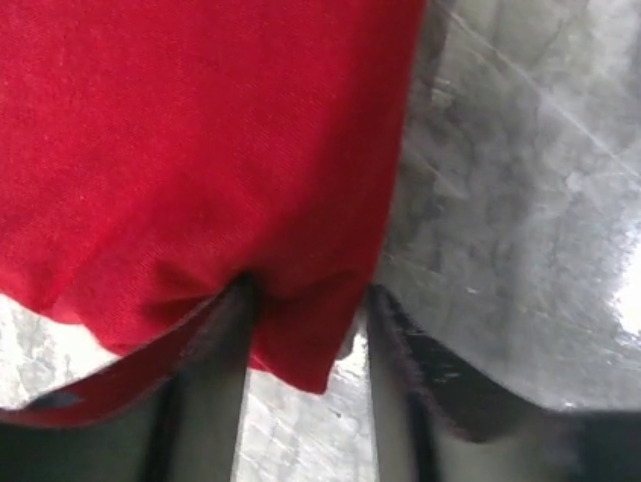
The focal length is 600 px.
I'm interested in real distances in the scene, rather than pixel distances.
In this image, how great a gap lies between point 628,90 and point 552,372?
6.7cm

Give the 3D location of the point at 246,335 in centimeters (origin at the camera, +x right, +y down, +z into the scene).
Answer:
(-1.3, 1.7, 10.6)

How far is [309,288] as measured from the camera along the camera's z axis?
0.144 m

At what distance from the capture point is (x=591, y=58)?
12.2cm

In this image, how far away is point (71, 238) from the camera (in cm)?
16.5

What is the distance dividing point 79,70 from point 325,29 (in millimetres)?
67

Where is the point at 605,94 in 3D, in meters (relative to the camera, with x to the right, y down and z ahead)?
(0.060, -0.031, 0.123)

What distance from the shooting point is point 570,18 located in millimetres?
121

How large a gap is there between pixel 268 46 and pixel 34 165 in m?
0.078

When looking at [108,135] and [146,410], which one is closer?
[146,410]

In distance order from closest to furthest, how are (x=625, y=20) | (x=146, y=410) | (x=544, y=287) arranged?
(x=146, y=410) → (x=625, y=20) → (x=544, y=287)

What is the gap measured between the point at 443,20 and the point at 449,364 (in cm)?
7.9

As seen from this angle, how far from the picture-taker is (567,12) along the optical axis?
121mm

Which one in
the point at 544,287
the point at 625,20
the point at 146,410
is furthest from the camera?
the point at 544,287

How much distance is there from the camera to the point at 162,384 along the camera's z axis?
0.082 metres

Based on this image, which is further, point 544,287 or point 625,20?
point 544,287

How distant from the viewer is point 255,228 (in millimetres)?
138

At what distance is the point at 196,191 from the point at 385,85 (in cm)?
5.3

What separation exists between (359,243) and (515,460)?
0.109 metres

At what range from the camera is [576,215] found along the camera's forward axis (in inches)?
5.17

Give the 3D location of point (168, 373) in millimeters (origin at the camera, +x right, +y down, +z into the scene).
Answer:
(-22, 19, 86)

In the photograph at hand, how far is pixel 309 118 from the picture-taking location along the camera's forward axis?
0.129 metres

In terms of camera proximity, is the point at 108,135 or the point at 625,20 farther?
the point at 108,135
